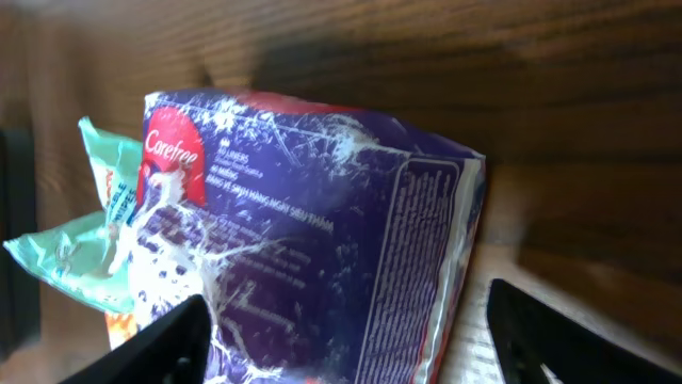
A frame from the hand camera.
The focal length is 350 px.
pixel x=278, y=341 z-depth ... 0.088m
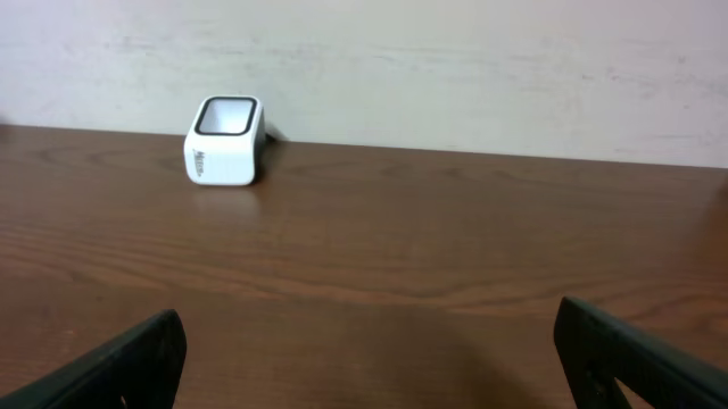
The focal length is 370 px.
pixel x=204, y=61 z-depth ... 0.568m
